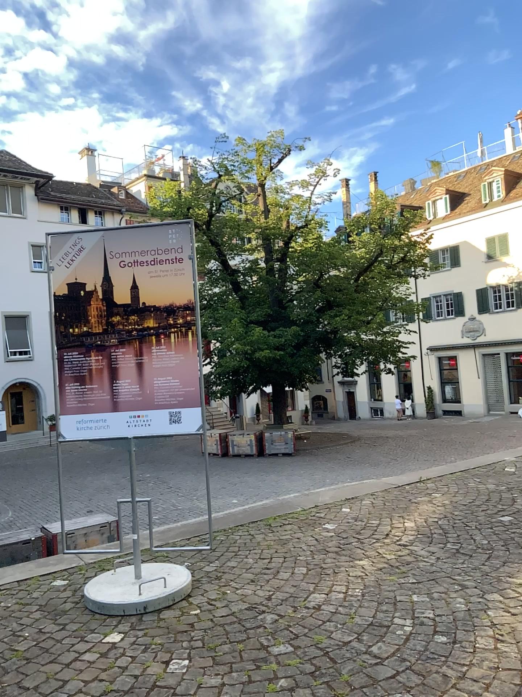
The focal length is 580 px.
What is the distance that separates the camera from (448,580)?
342 cm

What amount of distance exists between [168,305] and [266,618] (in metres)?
1.86

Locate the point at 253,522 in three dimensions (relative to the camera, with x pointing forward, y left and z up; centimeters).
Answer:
(477, 6, -149)

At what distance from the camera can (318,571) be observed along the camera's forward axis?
145 inches

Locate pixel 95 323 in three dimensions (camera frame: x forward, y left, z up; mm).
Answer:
(3621, 1024, 105)

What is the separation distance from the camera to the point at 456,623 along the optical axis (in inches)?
114

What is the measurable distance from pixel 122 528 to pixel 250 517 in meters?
1.03

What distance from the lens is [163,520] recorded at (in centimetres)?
469

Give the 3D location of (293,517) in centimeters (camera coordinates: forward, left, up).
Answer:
(485, -28, -147)

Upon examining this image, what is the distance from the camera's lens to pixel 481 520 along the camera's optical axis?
14.9ft

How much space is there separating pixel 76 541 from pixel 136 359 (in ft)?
5.66

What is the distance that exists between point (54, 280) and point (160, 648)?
2.16 meters

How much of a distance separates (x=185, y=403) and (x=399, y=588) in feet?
5.41

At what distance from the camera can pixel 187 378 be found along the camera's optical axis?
141 inches

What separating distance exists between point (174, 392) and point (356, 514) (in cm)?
215

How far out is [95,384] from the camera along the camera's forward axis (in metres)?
3.62

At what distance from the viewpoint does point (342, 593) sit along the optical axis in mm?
3320

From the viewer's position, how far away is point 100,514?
491 centimetres
